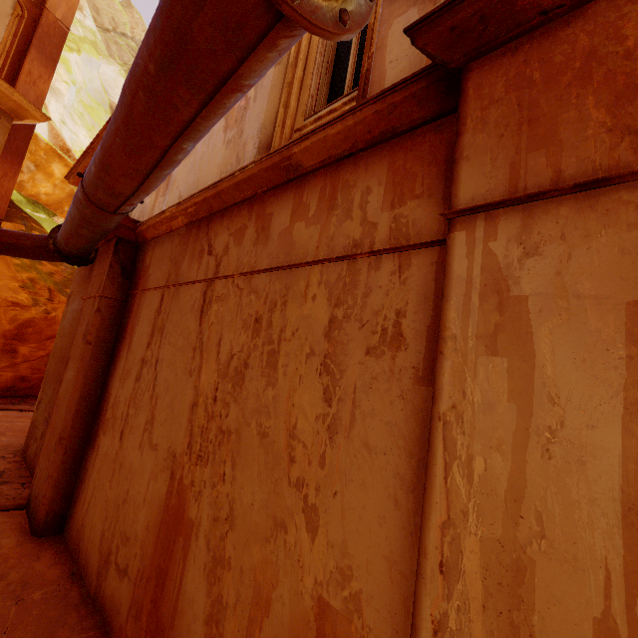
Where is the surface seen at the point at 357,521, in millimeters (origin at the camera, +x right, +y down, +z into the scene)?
(180, 953, 1498)

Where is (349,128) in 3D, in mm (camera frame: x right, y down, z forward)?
(192, -1205, 2014)

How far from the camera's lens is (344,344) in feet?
5.87

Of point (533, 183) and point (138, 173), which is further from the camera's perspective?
point (138, 173)

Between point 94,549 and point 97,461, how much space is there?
0.92 metres

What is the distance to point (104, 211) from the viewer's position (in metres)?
3.39

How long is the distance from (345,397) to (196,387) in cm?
156

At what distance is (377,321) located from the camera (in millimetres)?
1682

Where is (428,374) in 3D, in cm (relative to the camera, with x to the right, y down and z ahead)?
(49, 25, 144)

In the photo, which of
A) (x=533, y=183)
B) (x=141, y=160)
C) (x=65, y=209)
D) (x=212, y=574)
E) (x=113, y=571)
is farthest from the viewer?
(x=65, y=209)

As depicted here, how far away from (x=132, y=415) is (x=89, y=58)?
26111mm

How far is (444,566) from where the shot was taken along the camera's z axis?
1.03 m

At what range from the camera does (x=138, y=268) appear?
447 cm

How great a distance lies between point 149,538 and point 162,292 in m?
2.40

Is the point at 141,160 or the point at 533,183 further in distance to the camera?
the point at 141,160

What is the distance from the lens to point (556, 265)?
1020mm

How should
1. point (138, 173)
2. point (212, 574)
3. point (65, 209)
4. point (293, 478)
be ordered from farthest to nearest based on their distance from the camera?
point (65, 209) > point (138, 173) > point (212, 574) > point (293, 478)

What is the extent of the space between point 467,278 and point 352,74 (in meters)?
2.98

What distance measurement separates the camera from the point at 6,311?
11172 mm

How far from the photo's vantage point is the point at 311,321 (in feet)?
6.56

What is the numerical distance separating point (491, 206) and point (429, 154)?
0.70m

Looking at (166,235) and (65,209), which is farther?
(65,209)

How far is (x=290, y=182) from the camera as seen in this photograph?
8.21ft
